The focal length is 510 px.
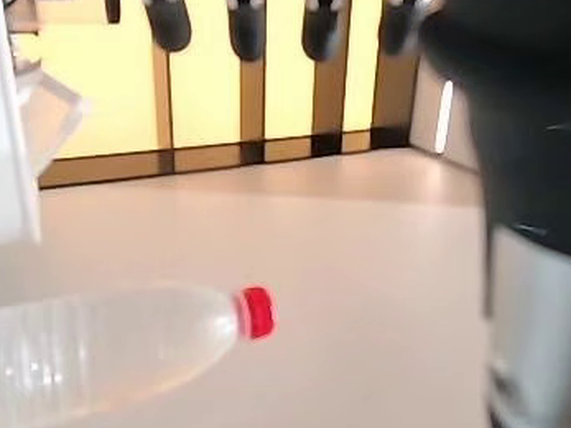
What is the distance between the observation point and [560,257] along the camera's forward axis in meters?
0.060

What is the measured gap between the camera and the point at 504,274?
2.71 inches

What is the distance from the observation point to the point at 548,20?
4.7cm

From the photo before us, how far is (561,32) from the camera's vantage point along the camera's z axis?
0.047 meters

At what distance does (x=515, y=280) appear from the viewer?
0.219 ft

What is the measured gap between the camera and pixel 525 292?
6.6 cm

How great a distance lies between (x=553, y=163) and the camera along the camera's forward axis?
0.054 metres

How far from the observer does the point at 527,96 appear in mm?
52
